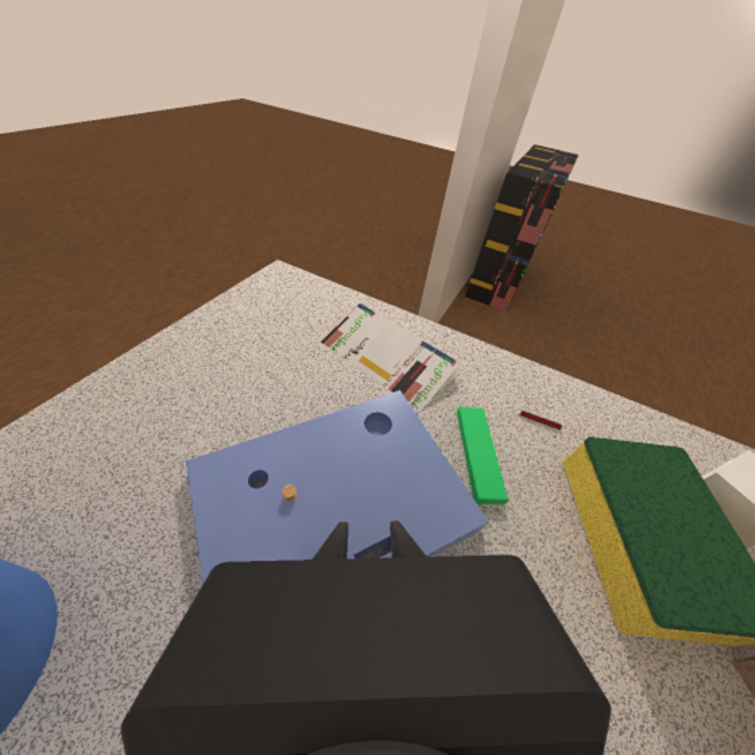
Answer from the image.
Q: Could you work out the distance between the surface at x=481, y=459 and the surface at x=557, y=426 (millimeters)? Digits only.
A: 76
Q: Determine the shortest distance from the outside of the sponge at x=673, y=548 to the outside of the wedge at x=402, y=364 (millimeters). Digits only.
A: 99
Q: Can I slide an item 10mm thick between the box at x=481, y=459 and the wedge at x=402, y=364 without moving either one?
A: yes
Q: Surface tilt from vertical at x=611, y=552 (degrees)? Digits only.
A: 0
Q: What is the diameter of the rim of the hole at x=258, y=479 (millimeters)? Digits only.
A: 12
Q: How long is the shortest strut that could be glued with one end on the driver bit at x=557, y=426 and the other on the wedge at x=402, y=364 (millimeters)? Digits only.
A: 58
